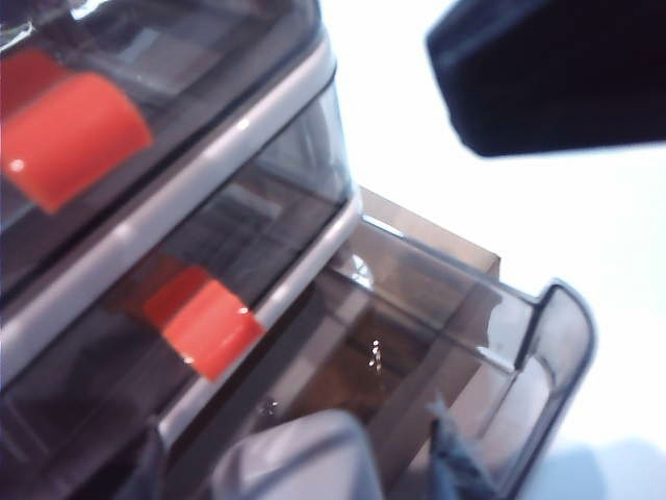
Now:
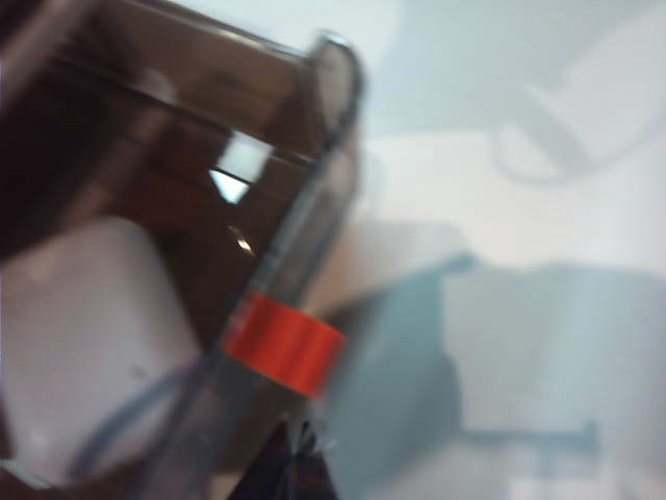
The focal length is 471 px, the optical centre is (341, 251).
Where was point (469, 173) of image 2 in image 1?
[624, 341]
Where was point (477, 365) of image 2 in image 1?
out of view
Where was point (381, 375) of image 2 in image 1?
out of view
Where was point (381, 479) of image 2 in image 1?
out of view
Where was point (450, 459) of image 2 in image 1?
out of view
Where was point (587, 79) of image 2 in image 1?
out of view
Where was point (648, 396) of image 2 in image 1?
out of view
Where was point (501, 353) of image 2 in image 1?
out of view
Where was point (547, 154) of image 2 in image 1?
out of view
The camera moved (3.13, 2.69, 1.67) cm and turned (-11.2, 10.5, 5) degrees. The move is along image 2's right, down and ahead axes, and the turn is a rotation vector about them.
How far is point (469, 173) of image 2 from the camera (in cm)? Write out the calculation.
Match in image 1: (624, 341)
Lens distortion: small
With the camera's turn undone = (624, 341) rotated by (11.2, -10.5, -5) degrees = (517, 225)
Shift in y = 225 − 173 = 52 px
Pixels from centre = 225 − 251 = -26 px
Depth = (focal length × move down − pixels from centre × move ahead) / shift = (471 × 2.69 − (-26) × 1.67) / 52 = (1266.99 − (-43.42)) / 52 = 1310.41 / 52 = 25.2 cm
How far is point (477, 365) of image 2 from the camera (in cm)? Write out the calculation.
Match in image 1: out of view, so can't triangulate
Depth by eye ≈ 21.4 cm
